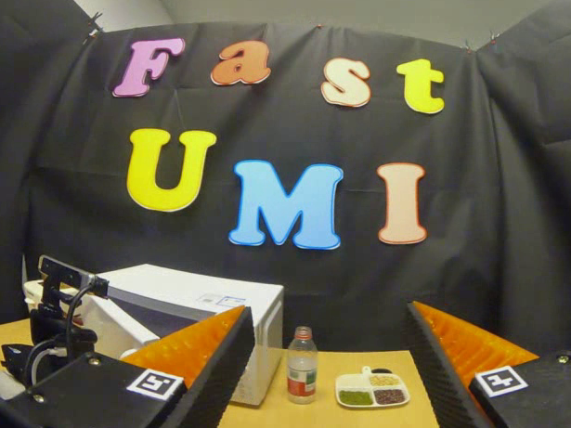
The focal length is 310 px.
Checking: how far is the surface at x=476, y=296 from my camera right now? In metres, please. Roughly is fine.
0.79 metres or so.
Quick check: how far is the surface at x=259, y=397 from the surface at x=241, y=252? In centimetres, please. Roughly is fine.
Looks like 52 centimetres.
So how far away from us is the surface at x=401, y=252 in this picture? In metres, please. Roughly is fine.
The surface at x=401, y=252 sits about 0.86 metres away.
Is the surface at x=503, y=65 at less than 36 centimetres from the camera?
No
